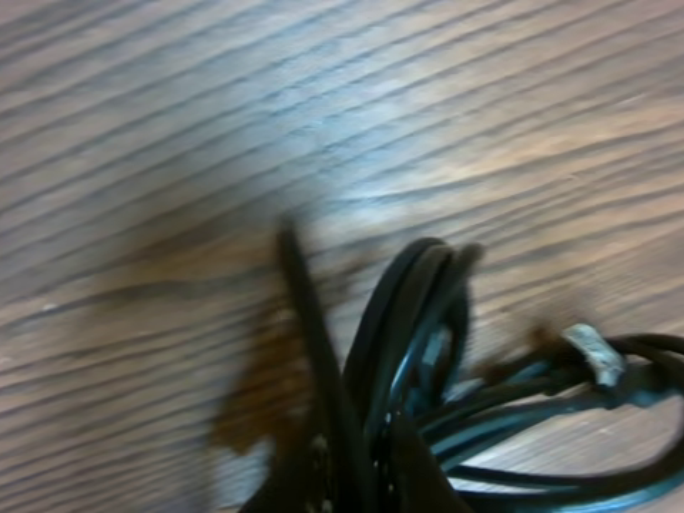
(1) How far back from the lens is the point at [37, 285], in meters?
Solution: 0.137 m
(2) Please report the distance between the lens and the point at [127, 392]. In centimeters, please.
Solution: 14.4 cm
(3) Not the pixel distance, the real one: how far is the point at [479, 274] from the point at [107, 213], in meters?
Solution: 0.118 m
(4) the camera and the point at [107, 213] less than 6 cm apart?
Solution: no
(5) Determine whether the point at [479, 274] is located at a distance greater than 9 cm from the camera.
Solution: yes
